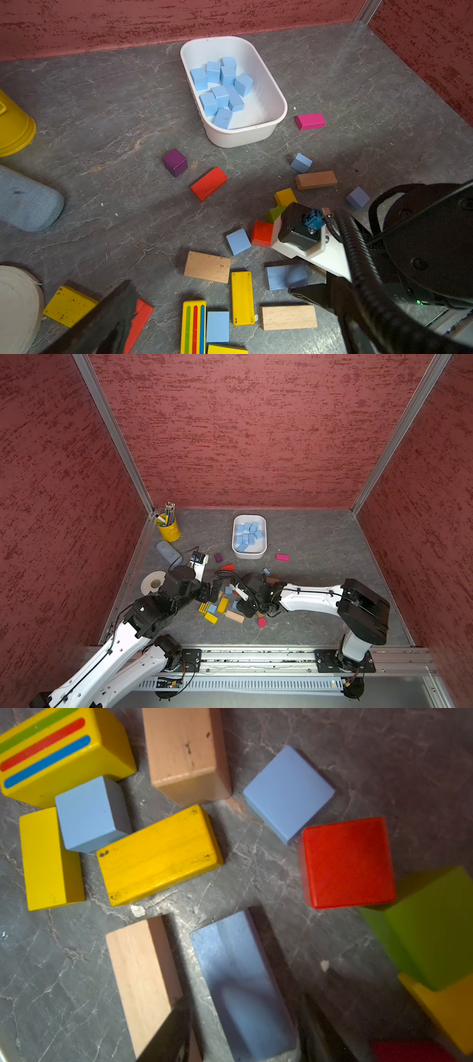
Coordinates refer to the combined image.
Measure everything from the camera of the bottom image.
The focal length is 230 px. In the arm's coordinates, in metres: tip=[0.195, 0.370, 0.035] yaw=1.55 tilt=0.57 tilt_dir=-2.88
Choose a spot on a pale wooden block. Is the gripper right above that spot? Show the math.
Pale wooden block: at (141, 973)
Going straight down, the gripper lands at: (246, 1002)
Gap right in the picture ≈ -0.052 m
Gap up in the picture ≈ 0.009 m
Picture right, in the arm's axes = (cos(yaw), sin(yaw)) = (cos(1.55), sin(1.55)) = (0.021, 1.000)
Picture up, in the arm's axes = (-sin(yaw), cos(yaw)) = (-1.000, 0.021)
Move = gap right · picture right + gap up · picture up = -0.052 · (0.021, 1.000) + 0.009 · (-1.000, 0.021) = (-0.010, -0.052) m
New position = tip + move = (0.195, 0.370) + (-0.010, -0.052) = (0.185, 0.318) m
Length of the move = √((-0.010)² + (-0.052)²) = 0.053 m
Lined up (within 0.02 m)? 0.053 ≥ 0.02, so no
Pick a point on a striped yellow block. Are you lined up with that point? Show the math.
Striped yellow block: at (58, 748)
Going straight down, the gripper lands at: (246, 1002)
Gap right in the picture ≈ -0.087 m
Gap up in the picture ≈ 0.107 m
Picture right, in the arm's axes = (cos(yaw), sin(yaw)) = (cos(1.55), sin(1.55)) = (0.021, 1.000)
Picture up, in the arm's axes = (-sin(yaw), cos(yaw)) = (-1.000, 0.021)
Move = gap right · picture right + gap up · picture up = -0.087 · (0.021, 1.000) + 0.107 · (-1.000, 0.021) = (-0.109, -0.085) m
New position = tip + move = (0.195, 0.370) + (-0.109, -0.085) = (0.086, 0.285) m
Length of the move = √((-0.109)² + (-0.085)²) = 0.138 m
Lined up (within 0.02 m)? 0.138 ≥ 0.02, so no
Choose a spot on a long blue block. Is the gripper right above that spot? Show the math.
Long blue block: at (230, 959)
Going straight down, the gripper lands at: (246, 1002)
Gap right in the picture ≈ -0.007 m
Gap up in the picture ≈ 0.017 m
Picture right, in the arm's axes = (cos(yaw), sin(yaw)) = (cos(1.55), sin(1.55)) = (0.021, 1.000)
Picture up, in the arm's axes = (-sin(yaw), cos(yaw)) = (-1.000, 0.021)
Move = gap right · picture right + gap up · picture up = -0.007 · (0.021, 1.000) + 0.017 · (-1.000, 0.021) = (-0.017, -0.007) m
New position = tip + move = (0.195, 0.370) + (-0.017, -0.007) = (0.178, 0.363) m
Length of the move = √((-0.017)² + (-0.007)²) = 0.018 m
Lined up (within 0.02 m)? 0.018 < 0.02, so yes
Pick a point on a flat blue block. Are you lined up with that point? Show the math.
Flat blue block: at (287, 793)
Going straight down, the gripper lands at: (246, 1002)
Gap right in the picture ≈ 0.018 m
Gap up in the picture ≈ 0.087 m
Picture right, in the arm's axes = (cos(yaw), sin(yaw)) = (cos(1.55), sin(1.55)) = (0.021, 1.000)
Picture up, in the arm's axes = (-sin(yaw), cos(yaw)) = (-1.000, 0.021)
Move = gap right · picture right + gap up · picture up = 0.018 · (0.021, 1.000) + 0.087 · (-1.000, 0.021) = (-0.087, 0.020) m
New position = tip + move = (0.195, 0.370) + (-0.087, 0.020) = (0.108, 0.390) m
Length of the move = √((-0.087)² + 0.020²) = 0.089 m
Lined up (within 0.02 m)? 0.089 ≥ 0.02, so no
